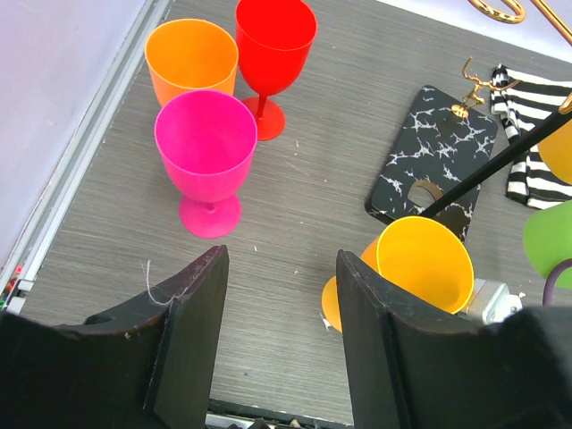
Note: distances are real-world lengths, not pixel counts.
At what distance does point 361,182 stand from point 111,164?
0.329m

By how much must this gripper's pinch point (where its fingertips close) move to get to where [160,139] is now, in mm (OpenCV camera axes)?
(-100, -79, 135)

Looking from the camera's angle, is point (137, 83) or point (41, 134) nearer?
point (41, 134)

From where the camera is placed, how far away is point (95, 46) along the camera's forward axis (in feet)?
1.581

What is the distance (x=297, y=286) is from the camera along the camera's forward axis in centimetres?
41.7

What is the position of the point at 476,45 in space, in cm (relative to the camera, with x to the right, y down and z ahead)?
(36.4, -32.6, 66.0)

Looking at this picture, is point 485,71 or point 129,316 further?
point 485,71

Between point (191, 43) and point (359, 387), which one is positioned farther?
point (191, 43)

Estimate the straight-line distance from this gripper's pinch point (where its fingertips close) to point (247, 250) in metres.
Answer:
0.278

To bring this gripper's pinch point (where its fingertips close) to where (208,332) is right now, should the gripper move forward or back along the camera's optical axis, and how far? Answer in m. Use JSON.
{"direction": "back", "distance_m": 0.036}

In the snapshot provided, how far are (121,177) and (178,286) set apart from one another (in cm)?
37.9

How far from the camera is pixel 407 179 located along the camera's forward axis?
484mm

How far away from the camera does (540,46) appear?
0.695m

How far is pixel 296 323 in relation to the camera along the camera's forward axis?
0.401 meters

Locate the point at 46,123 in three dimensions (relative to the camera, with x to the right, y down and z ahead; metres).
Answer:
(-0.292, -0.112, 0.421)

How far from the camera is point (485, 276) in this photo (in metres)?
0.469

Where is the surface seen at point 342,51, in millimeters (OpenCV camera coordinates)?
(96, -277, 586)

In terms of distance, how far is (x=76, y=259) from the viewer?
383 millimetres

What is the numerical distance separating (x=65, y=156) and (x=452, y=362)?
53.2 centimetres

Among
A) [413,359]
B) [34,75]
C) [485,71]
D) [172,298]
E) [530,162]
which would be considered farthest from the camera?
[485,71]

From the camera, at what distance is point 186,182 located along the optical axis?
28.7 centimetres

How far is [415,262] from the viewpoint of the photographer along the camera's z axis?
0.334 m

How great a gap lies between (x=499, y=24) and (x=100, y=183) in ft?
2.515

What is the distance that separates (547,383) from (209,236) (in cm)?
40.2

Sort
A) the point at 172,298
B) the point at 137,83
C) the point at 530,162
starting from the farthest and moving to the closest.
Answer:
the point at 530,162 → the point at 137,83 → the point at 172,298

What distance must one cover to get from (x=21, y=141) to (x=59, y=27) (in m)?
0.140

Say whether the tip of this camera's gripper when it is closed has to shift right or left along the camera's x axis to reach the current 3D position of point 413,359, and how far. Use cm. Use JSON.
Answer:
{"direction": "right", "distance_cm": 2.4}
